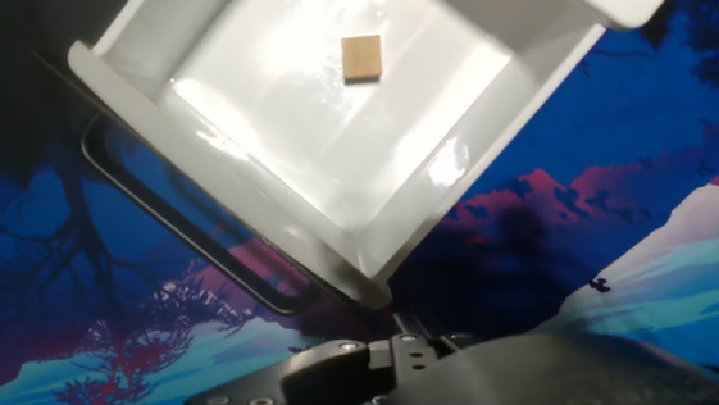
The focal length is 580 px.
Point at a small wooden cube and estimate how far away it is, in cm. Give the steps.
Location: (362, 48)
Opposite edges: (360, 38), (363, 81)
Span in pixels = sqrt((363 - 360)**2 + (81 - 38)**2) = 43 px
True span ~ 2.2 cm
Depth = focal length * true span / span in pixels = 580 * 2.2 / 43 = 29.7 cm
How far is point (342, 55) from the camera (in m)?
0.297
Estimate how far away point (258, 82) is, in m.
0.319
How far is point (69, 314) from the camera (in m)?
0.437
